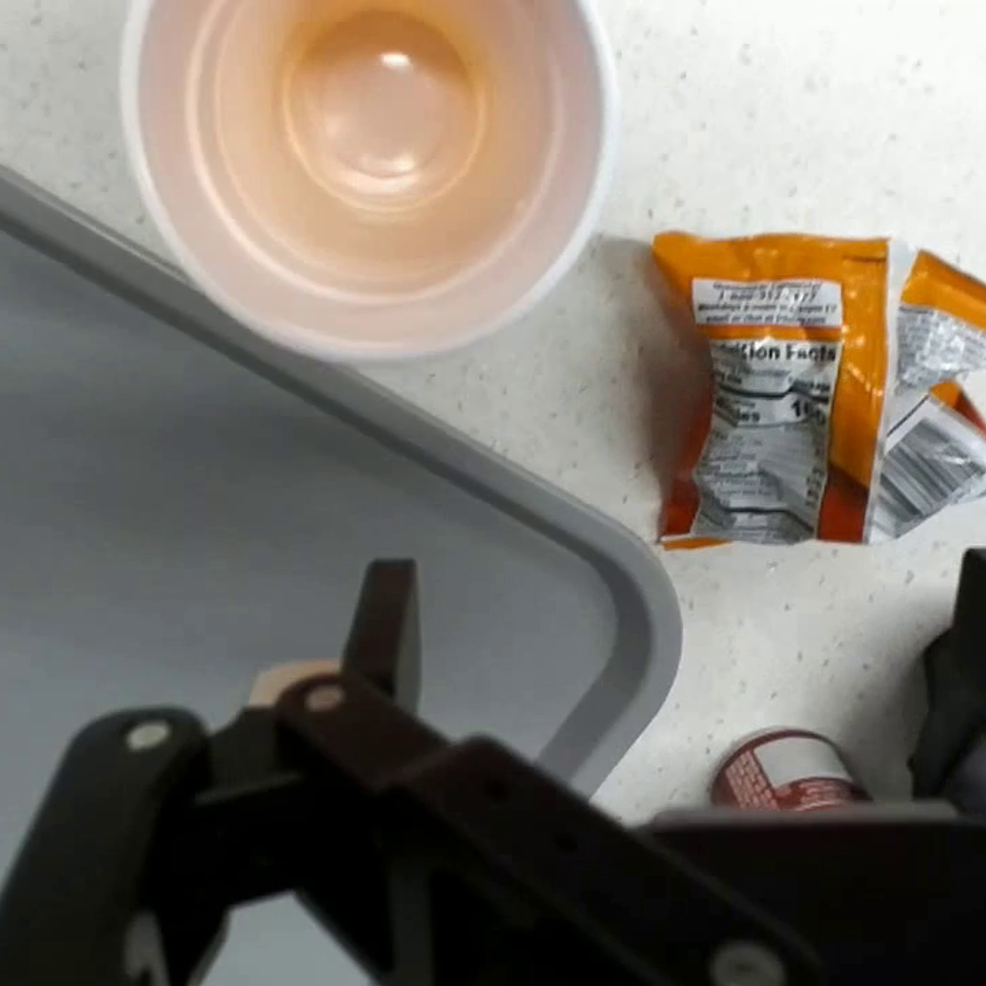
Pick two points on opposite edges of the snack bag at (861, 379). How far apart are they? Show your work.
True size ~ 8.9 cm
Edges: (857, 240), (866, 541)
Size in the image = sqrt((866 - 857)**2 + (541 - 240)**2) = 301 px
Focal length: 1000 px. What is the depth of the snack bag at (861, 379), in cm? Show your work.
Depth = focal length * true size / size in the image = 1000 * 8.9 / 301 = 29.6 cm
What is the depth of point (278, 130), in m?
0.284
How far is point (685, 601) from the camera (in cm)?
36.6
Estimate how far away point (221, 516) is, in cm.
33.6
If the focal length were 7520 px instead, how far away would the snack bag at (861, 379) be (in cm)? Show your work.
Depth = focal length * true size / size in the image = 7520 * 8.9 / 301 = 222.4 cm
